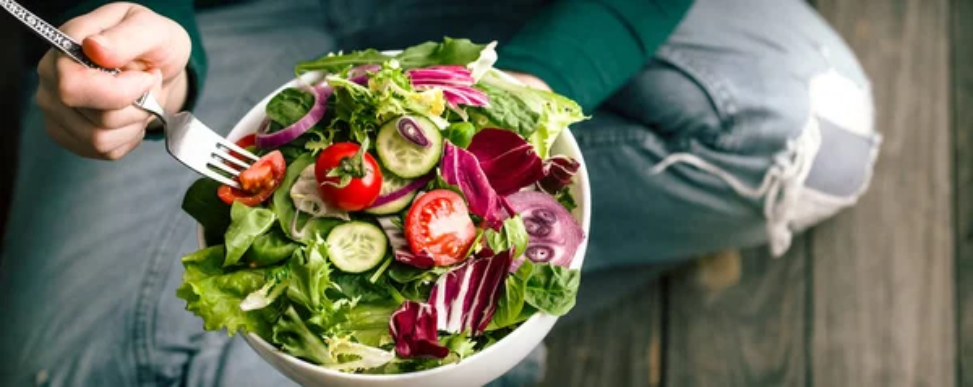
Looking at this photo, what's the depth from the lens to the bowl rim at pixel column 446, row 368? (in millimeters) From where the picture was taken, the bowl rim at pixel column 446, row 368 is about 767 mm away.
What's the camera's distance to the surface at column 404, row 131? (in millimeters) The z-distance from the camera to the surface at column 404, row 131 is 769 mm.
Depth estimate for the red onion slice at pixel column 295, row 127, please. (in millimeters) In camera coordinates, the red onion slice at pixel column 295, row 127 has a depth of 798 mm.
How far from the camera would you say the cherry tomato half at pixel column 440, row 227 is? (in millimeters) The picture puts the cherry tomato half at pixel column 440, row 227 at a depth of 763 mm.
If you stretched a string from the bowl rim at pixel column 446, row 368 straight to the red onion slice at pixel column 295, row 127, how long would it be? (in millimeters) The 3D distance between the bowl rim at pixel column 446, row 368 and the red onion slice at pixel column 295, row 127 comes to 160 mm.
